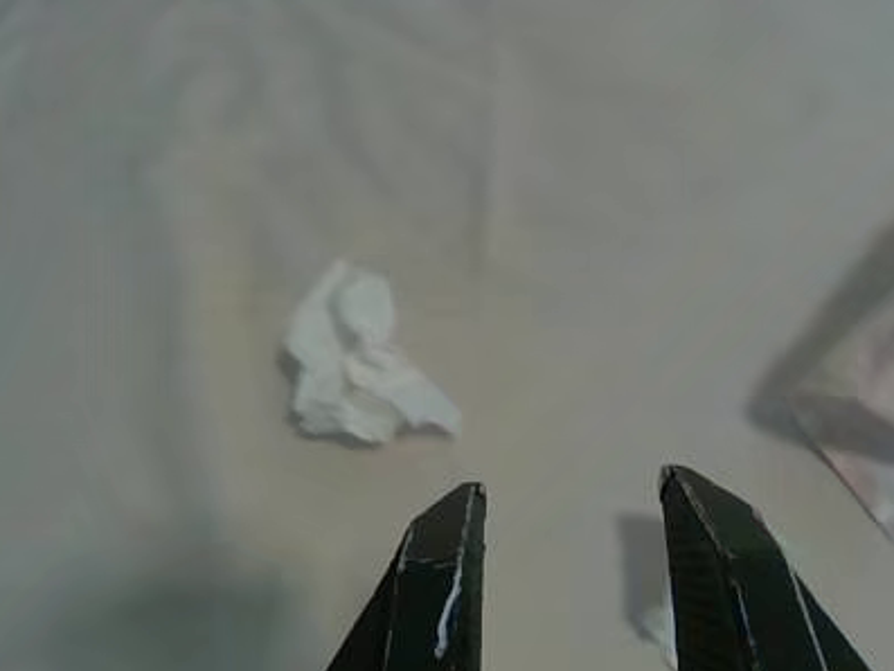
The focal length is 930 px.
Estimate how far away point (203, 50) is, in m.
0.447
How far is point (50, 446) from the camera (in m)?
0.337
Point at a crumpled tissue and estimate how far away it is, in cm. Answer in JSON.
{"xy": [356, 356], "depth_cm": 33.2}
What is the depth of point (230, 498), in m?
0.321
